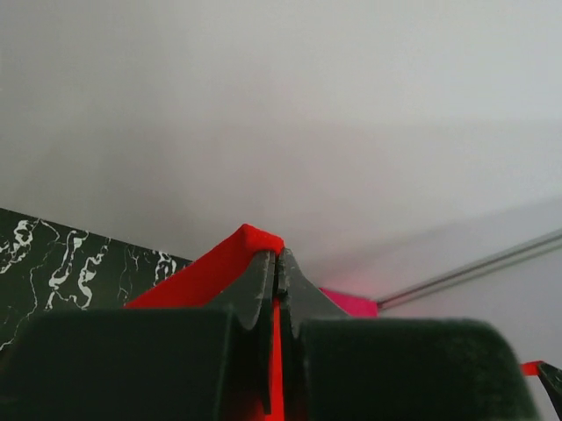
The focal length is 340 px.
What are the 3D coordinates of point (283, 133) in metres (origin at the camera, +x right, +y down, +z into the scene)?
(0.001, -0.103, 0.441)

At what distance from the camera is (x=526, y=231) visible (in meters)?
0.736

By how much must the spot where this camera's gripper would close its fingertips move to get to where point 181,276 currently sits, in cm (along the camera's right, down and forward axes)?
(-5.4, 1.6, 4.0)

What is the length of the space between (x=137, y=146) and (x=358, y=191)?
13.33 inches

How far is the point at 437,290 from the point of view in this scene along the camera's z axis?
3.001 ft

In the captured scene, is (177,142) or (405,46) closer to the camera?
(405,46)

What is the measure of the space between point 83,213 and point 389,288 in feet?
2.564

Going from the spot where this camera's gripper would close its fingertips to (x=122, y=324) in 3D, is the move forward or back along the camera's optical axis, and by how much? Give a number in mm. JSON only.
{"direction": "back", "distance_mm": 116}

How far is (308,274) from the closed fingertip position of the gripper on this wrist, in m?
0.706

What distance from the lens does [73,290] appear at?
541 mm

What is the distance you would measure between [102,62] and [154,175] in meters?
0.179

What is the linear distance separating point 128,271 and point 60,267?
0.109m

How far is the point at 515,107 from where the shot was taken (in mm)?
433

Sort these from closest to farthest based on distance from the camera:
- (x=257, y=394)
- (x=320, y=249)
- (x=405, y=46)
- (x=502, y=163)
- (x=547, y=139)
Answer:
(x=257, y=394)
(x=405, y=46)
(x=547, y=139)
(x=502, y=163)
(x=320, y=249)

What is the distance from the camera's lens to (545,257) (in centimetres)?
75.7

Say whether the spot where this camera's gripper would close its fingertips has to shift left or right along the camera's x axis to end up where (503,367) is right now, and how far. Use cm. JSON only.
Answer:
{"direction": "right", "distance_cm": 2.2}

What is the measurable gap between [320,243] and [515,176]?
0.361 meters

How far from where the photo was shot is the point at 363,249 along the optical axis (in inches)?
29.30

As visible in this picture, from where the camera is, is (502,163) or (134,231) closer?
(502,163)

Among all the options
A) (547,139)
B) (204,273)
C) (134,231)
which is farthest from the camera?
(134,231)

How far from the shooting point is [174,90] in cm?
37.5

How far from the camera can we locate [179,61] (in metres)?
0.346

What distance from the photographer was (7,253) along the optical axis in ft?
1.658

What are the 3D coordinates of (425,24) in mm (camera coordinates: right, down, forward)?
(141, -186, 333)

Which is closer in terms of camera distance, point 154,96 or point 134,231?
point 154,96

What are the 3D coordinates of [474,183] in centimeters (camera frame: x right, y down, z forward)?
(32.1, -5.0, 56.7)

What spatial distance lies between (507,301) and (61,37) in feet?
3.097
